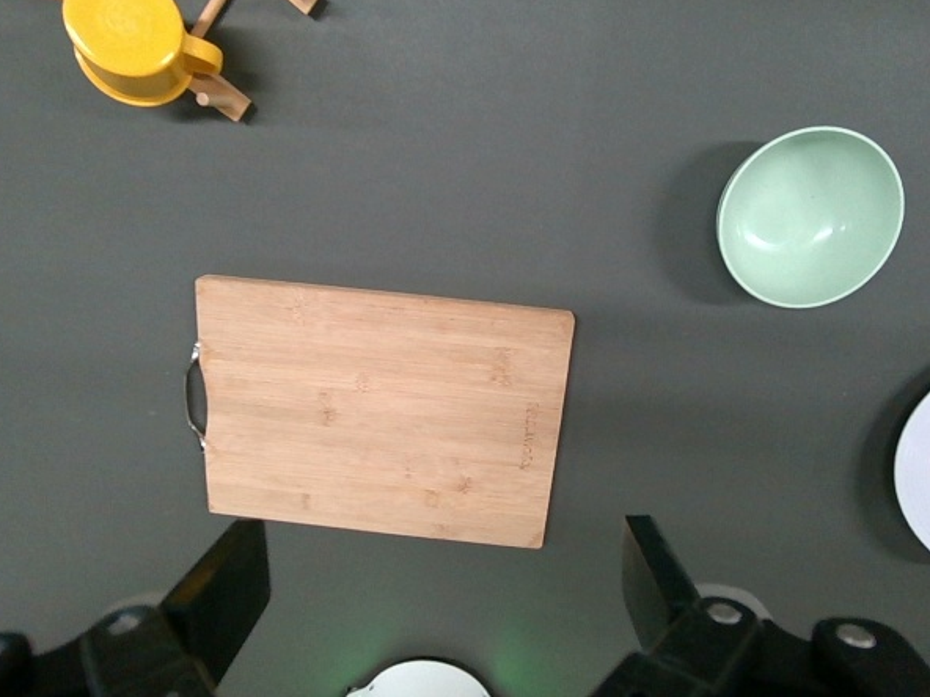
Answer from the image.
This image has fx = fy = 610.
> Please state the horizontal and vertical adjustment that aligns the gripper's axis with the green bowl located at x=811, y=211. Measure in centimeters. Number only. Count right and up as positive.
+27.1, +12.6
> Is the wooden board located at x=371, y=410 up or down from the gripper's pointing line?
down
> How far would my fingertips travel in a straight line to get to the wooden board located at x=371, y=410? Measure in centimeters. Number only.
40.1
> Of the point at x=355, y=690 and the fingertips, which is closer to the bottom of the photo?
the point at x=355, y=690
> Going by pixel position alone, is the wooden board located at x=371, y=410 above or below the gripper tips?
above
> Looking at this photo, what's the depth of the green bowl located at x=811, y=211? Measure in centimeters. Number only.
48.5
